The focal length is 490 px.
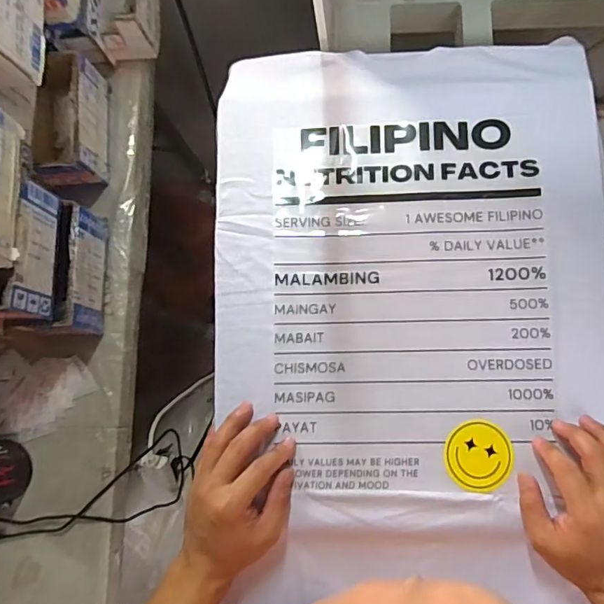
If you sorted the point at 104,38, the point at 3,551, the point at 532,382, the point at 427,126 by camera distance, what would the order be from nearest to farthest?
the point at 532,382 < the point at 427,126 < the point at 3,551 < the point at 104,38

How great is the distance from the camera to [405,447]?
1.518 ft

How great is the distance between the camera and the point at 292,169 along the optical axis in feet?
1.761

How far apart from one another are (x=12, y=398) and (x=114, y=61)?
490 mm

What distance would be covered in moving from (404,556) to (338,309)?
250 millimetres

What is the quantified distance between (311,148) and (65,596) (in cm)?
61.9

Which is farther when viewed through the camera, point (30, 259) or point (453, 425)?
point (30, 259)

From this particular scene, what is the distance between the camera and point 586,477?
0.399m

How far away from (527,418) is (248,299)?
0.305 metres

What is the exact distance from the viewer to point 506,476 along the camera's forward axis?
44.6 centimetres

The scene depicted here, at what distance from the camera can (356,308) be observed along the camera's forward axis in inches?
19.57

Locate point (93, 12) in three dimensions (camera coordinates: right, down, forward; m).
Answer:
(-0.272, -0.380, 0.693)

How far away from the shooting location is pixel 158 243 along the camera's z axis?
1554 millimetres

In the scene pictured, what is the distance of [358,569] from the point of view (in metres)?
0.461

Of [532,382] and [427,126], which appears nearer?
[532,382]

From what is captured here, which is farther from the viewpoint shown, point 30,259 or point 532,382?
point 30,259

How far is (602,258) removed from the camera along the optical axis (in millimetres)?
476

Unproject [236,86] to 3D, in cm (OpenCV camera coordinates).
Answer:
(-7.1, -24.0, 56.9)

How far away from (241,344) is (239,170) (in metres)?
0.192

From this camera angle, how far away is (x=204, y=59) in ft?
2.710

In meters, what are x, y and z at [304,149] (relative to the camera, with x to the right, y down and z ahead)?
(0.005, -0.164, 0.539)

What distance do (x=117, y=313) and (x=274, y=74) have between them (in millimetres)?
366

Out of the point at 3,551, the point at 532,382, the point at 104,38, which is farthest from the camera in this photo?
the point at 104,38
